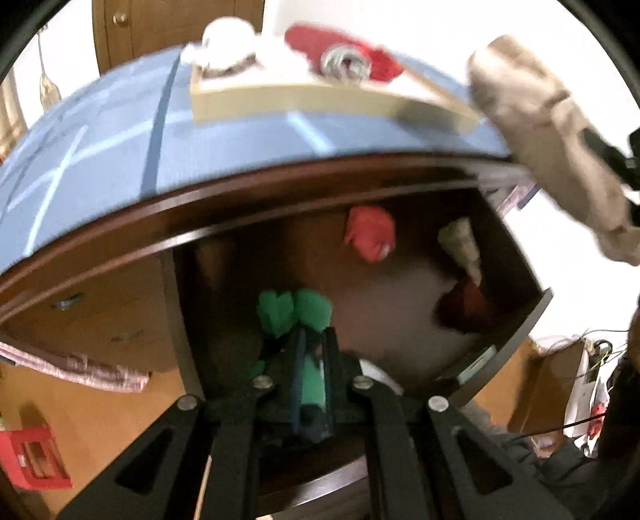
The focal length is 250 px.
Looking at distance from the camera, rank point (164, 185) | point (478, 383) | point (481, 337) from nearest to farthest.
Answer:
point (164, 185) < point (478, 383) < point (481, 337)

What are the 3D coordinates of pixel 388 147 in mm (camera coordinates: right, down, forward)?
(54, -90, 153)

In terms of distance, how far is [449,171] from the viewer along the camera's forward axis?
0.179 metres

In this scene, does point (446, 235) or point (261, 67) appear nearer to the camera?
point (261, 67)

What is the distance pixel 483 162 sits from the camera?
185 millimetres

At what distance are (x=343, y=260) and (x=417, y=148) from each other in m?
0.160

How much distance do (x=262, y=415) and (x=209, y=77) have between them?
295 millimetres

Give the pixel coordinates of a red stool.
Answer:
(32, 455)

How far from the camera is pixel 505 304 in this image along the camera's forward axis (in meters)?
0.299

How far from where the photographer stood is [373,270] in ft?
0.957

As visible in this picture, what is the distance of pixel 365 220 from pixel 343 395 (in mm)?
256

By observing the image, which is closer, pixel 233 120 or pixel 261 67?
pixel 233 120

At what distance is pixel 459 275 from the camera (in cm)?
31.2

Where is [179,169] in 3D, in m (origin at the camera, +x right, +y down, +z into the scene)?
(-0.078, -0.060, 0.117)

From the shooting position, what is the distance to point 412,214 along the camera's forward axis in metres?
0.345

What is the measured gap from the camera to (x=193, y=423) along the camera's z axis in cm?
5.4

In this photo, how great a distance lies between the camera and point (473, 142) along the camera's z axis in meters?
0.205

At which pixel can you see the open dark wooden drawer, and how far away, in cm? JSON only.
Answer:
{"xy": [516, 320], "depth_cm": 24.0}

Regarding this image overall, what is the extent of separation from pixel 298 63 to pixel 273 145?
207 mm
